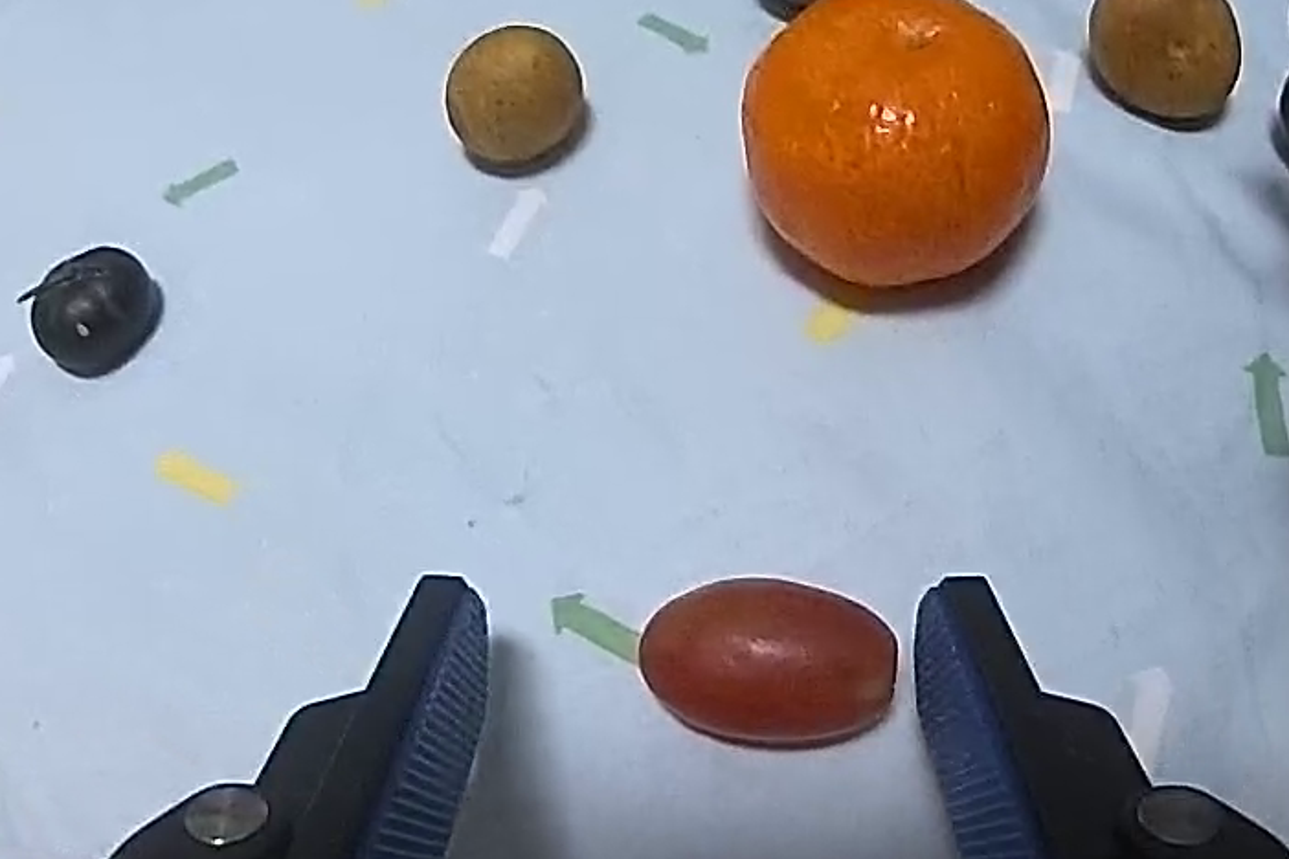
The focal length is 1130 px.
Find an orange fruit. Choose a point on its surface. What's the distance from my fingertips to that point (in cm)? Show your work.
Where the fingertips would meet: at (696, 610), depth ≈ 13.1 cm
Orange fruit: at (891, 107), depth ≈ 14.2 cm
Ahead = object depth − fingertip depth = 14.2 − 13.1 = 1.1 cm
Right of the fingertips ≈ 2.5 cm
Down from the fingertips ≈ -6.2 cm
Straight-line distance = √(ahead² + right² + down²) = √(1.1² + 2.5² + (-6.2)²) = 6.8 cm
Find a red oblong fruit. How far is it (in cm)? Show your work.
Position in the image: (768, 661)
Edge pixels: (639, 662), (896, 662)
Apparent span = 896 − 639 = 257 px
Physical span ≈ 2.9 cm
Distance = focal length × physical span ÷ apparent span = 1130 × 2.9 ÷ 257 = 12.8 cm
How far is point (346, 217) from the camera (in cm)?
18.0
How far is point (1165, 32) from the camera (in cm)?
16.8
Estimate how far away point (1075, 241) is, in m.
0.166
